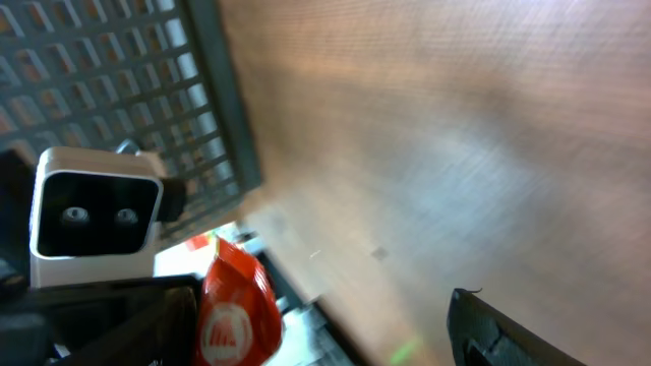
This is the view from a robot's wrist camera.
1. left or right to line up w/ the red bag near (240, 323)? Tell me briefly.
To grasp the red bag near (240, 323), the jaws have to slide left.
